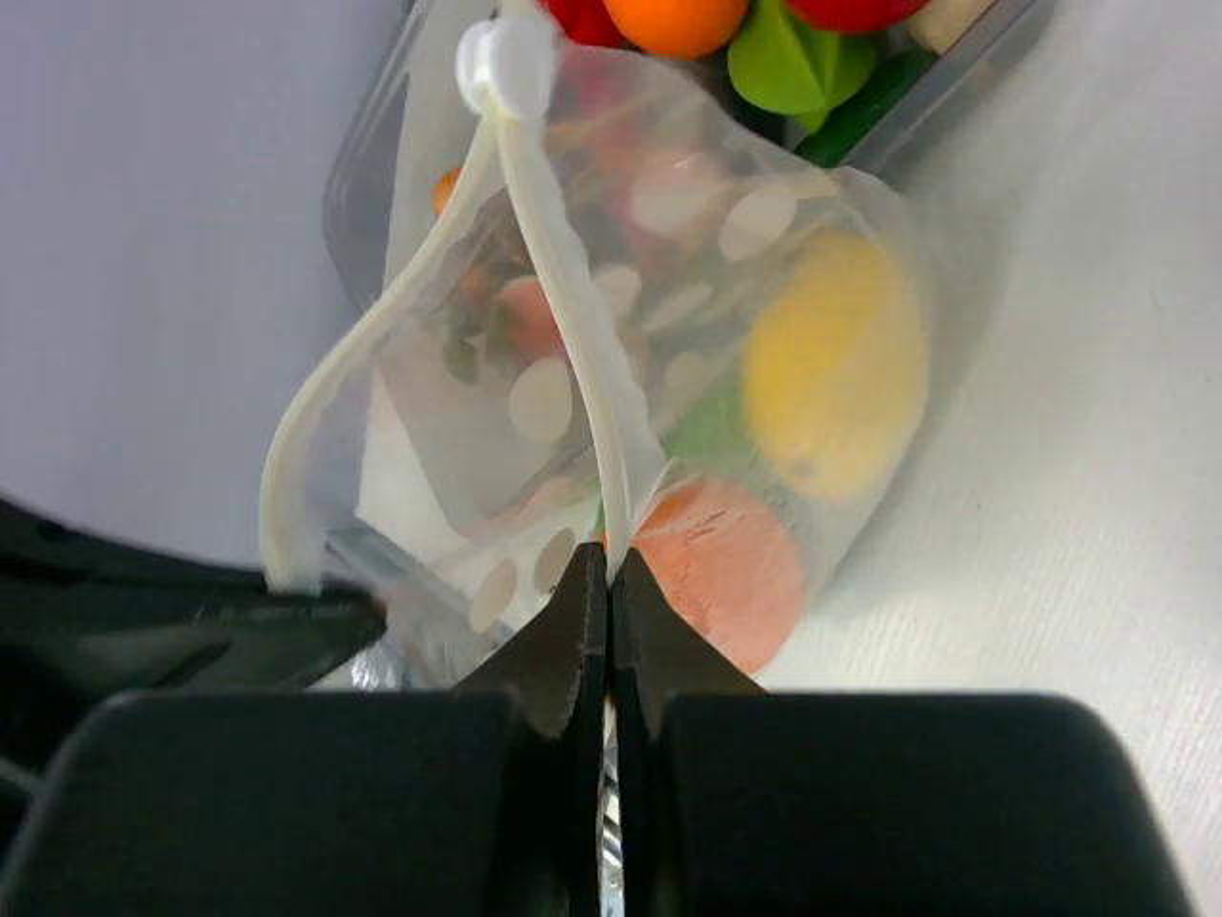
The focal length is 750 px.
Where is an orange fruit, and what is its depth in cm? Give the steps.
Pixel: (684, 33)
Opposite edges: (619, 29), (736, 29)
Apparent span = 736 − 619 = 117 px
Actual span ≈ 5.5 cm
Distance from the camera = focal length × actual span ÷ apparent span = 750 × 5.5 ÷ 117 = 35.3 cm
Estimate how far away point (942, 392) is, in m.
0.350
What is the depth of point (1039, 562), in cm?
32.8
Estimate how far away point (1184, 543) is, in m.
0.292
